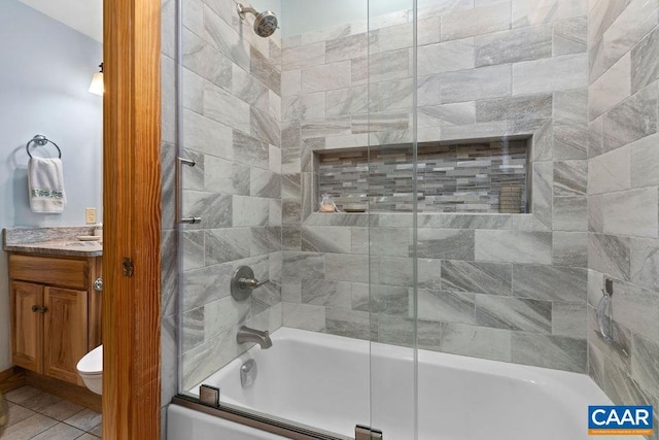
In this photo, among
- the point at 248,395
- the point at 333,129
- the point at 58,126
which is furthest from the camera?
the point at 58,126

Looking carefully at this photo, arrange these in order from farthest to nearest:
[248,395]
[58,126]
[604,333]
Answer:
1. [58,126]
2. [248,395]
3. [604,333]

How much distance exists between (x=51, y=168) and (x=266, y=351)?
197 cm

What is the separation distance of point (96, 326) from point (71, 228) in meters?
0.94

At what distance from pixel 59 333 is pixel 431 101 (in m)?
2.49

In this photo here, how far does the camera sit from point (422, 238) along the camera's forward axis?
1594mm

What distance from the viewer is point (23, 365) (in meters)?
1.93

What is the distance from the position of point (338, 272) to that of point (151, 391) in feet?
3.31

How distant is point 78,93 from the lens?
2309 millimetres

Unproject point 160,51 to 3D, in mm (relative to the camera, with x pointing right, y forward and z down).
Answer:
(-602, 1091, -600)

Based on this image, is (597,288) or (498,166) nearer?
(597,288)

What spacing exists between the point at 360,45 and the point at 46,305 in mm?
2383

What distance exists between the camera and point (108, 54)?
102cm

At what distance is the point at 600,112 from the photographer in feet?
4.09

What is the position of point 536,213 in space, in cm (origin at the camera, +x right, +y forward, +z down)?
(96, 142, -3)

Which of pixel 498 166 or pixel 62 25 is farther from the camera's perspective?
pixel 62 25

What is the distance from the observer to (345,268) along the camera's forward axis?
5.73 ft

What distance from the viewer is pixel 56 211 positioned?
7.08 ft

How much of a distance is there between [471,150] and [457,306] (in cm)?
80

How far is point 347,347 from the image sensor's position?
162 cm

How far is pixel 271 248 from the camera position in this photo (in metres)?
1.79

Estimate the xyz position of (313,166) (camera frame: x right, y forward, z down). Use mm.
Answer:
(-95, 1833, -320)

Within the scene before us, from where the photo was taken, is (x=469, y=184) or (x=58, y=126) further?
(x=58, y=126)
